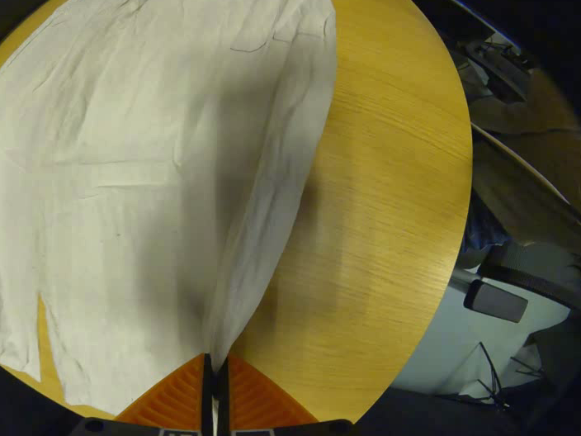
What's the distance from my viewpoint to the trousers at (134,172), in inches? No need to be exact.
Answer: Around 6 inches.
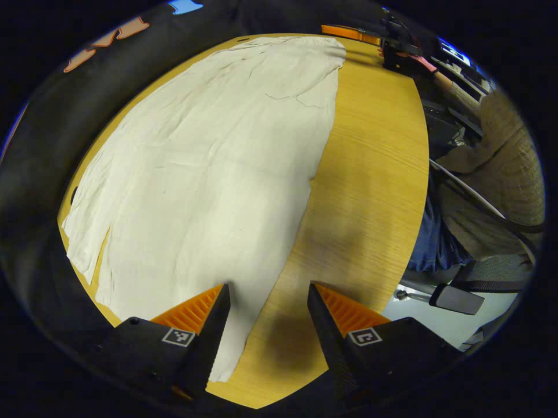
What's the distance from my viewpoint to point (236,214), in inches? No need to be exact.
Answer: Around 6 inches.
